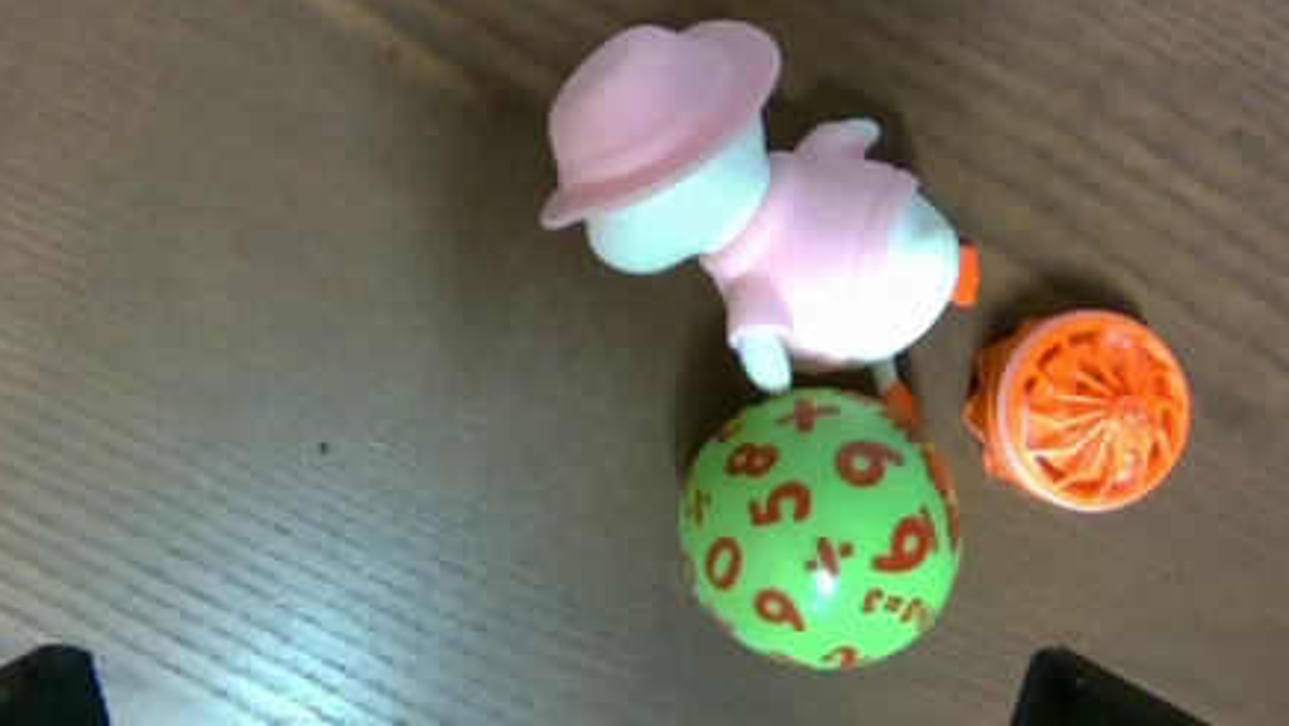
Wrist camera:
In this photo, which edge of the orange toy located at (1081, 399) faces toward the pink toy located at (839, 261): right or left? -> left
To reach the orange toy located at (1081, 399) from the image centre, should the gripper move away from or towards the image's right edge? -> towards
